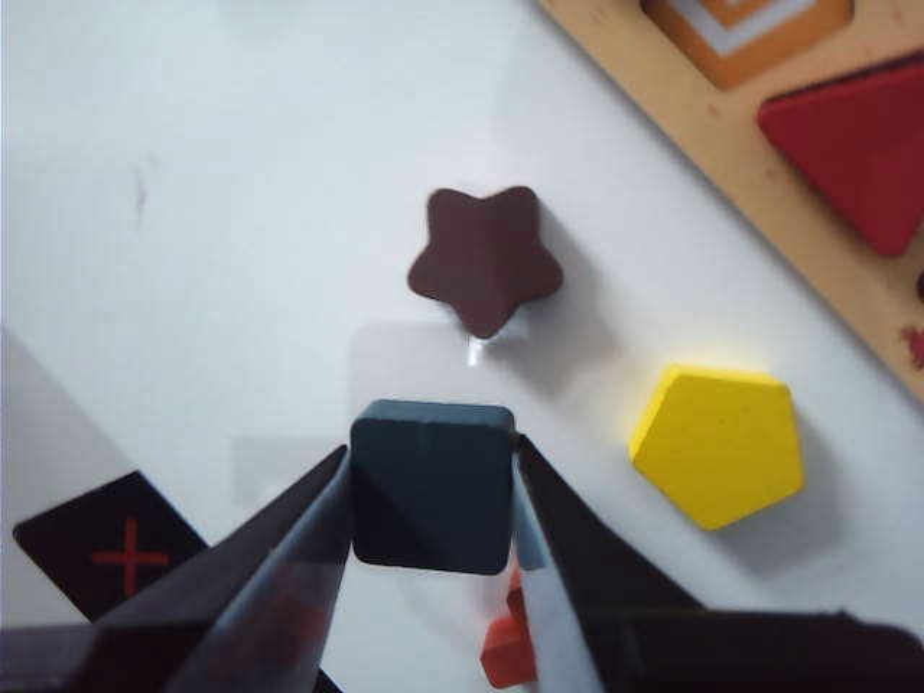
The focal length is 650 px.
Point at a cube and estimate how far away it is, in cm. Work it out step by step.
Pixel: (433, 484)
Opposite edges: (430, 570), (432, 404)
Apparent size = sqrt((432 - 430)**2 + (570 - 404)**2) = 166 px
Physical size ~ 2.9 cm
Depth = focal length * physical size / apparent size = 650 * 2.9 / 166 = 11.4 cm
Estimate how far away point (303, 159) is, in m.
0.16
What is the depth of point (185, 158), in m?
0.17
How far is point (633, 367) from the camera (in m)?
0.15
